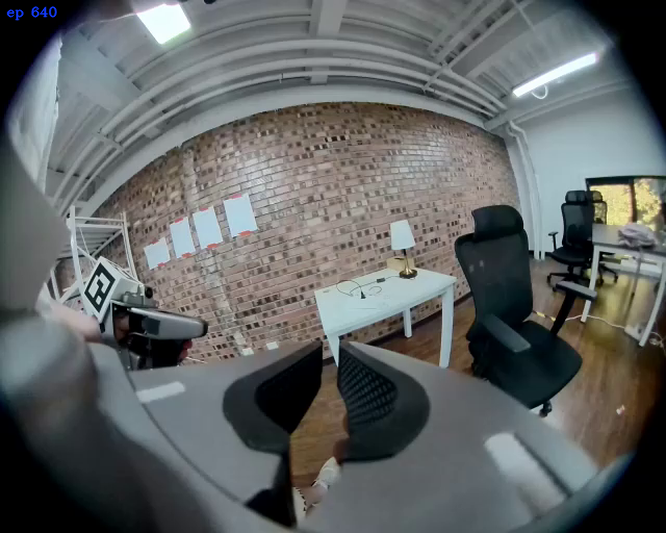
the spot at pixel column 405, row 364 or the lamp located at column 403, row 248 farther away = lamp located at column 403, row 248
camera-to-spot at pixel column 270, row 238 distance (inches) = 44.8
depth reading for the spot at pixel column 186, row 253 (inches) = 39.6
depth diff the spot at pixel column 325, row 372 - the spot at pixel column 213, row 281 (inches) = 7.8
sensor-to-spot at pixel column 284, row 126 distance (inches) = 40.5
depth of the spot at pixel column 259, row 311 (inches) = 46.8
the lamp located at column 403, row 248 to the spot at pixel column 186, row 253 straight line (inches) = 64.3
